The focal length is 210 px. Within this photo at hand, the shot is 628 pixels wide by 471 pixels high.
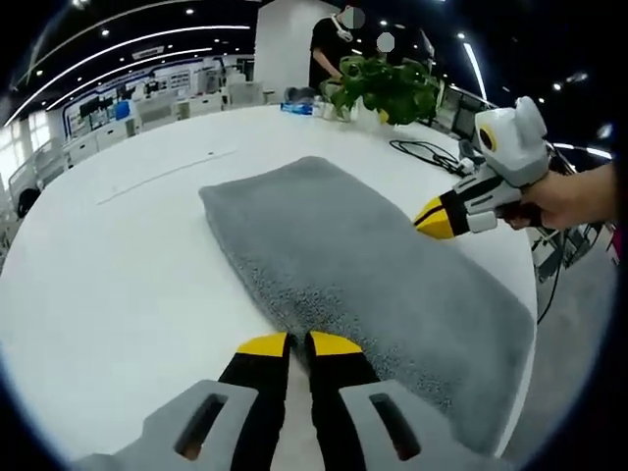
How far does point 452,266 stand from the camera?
16.9cm

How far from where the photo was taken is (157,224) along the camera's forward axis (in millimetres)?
193

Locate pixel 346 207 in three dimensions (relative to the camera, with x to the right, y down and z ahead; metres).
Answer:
(0.041, -0.032, 0.212)

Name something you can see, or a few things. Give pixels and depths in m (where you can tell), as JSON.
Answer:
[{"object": "green plant", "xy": [388, 87], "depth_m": 0.454}, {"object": "black cable", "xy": [427, 152]}]

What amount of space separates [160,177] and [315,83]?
1434mm

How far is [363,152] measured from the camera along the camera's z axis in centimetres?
42.2

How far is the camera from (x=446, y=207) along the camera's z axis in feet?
0.618

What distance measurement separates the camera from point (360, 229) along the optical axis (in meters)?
0.190

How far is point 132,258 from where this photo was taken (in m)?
0.153

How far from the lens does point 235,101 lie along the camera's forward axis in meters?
2.065

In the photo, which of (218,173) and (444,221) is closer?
(444,221)

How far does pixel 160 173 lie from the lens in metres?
0.288

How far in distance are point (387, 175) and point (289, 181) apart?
0.655 feet

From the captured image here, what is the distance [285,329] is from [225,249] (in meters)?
0.089

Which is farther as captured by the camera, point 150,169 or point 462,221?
point 150,169

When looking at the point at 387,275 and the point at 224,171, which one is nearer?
the point at 387,275

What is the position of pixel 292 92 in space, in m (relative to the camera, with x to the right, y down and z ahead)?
(-0.062, -0.621, 0.727)

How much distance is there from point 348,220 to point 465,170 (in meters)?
0.518
